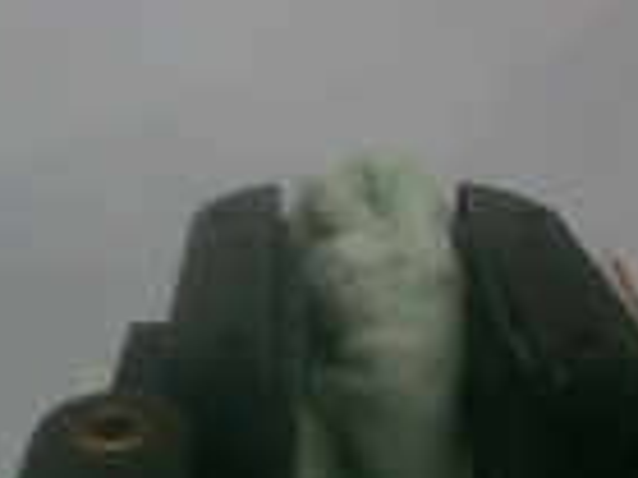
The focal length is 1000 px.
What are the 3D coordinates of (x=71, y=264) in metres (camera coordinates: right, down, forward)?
(-0.038, 0.004, 0.150)

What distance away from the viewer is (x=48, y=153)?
15.8 centimetres

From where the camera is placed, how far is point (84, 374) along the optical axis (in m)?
0.142

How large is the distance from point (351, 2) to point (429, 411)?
0.409ft

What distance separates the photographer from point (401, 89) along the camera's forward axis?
0.636ft

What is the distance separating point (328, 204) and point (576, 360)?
3.8 cm

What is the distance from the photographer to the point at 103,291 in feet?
0.489

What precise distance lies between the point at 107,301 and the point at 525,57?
0.359 ft

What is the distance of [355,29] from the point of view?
198 mm

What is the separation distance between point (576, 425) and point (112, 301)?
8.8cm

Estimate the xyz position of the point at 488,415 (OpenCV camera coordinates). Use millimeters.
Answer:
(15, 15, 88)

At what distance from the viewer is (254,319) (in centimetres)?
8.2

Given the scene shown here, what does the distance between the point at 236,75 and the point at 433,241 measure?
9.0 centimetres

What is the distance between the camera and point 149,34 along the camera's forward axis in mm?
178

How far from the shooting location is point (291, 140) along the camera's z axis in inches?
6.94

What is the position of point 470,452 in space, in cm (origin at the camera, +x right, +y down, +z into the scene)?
(1.4, 2.0, 9.4)

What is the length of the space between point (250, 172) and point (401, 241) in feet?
0.240

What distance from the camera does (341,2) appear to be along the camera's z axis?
201 millimetres
